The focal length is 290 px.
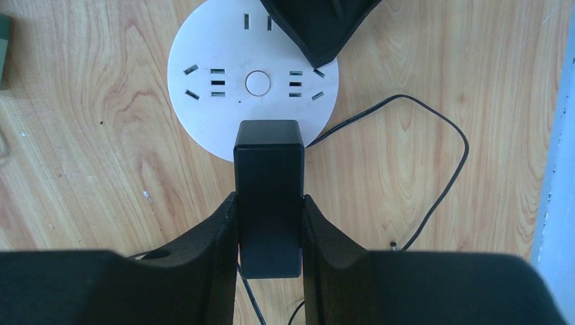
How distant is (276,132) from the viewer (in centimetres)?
13.1

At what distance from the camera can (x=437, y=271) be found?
0.033 metres

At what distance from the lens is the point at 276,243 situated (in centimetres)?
13.1

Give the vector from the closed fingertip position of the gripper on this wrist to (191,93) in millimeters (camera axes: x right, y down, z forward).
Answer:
(-47, -58, 16)

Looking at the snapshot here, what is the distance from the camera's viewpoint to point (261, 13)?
0.157 m

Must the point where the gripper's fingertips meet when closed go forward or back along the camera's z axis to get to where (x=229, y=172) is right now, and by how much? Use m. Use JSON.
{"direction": "forward", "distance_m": 0.063}

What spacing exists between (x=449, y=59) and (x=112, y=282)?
25.5 centimetres

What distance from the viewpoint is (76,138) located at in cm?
18.4

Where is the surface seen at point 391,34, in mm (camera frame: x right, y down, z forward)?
(76, -91, 207)

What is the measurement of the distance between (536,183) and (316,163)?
22.9 centimetres

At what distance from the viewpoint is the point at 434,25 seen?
0.212m

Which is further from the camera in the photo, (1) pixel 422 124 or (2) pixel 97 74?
(1) pixel 422 124

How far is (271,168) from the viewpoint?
0.119 m

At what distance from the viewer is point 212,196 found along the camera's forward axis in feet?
0.707

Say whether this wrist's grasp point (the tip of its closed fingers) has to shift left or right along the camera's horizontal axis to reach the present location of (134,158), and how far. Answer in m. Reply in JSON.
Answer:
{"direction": "left", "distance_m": 0.095}

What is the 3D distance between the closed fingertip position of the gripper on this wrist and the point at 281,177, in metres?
0.032

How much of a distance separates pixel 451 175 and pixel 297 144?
20.1 centimetres

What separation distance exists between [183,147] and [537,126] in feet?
1.000

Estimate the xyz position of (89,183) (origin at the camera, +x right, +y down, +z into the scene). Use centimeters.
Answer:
(-13.1, 1.5, 19.4)

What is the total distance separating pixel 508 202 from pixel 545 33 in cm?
15.2

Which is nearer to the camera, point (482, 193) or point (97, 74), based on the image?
point (97, 74)

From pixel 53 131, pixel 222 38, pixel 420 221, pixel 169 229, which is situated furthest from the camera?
pixel 420 221

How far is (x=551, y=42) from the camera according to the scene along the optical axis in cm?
23.7

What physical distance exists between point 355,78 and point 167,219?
172 mm

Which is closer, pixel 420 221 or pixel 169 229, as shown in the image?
pixel 169 229

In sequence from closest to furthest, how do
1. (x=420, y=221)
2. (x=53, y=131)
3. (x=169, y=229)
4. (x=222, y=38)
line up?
1. (x=222, y=38)
2. (x=53, y=131)
3. (x=169, y=229)
4. (x=420, y=221)

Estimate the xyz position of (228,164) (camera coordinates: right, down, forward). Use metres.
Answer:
(-0.040, 0.002, 0.210)
